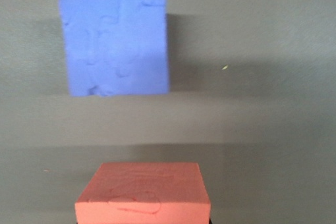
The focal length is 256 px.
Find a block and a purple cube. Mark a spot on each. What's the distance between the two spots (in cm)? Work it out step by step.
Block: at (142, 221), depth ≈ 11.9 cm
Purple cube: at (114, 43), depth ≈ 15.2 cm
Difference in the image plane ≈ 9.6 cm
Depth difference = 15.2 - 11.9 = 3.3 cm
Straight-line distance = √(difference in the image plane² + depth difference²) = √(9.6² + 3.3²) = 10.2 cm
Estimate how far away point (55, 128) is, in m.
0.225
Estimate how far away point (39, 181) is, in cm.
23.7
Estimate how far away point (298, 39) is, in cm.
20.6
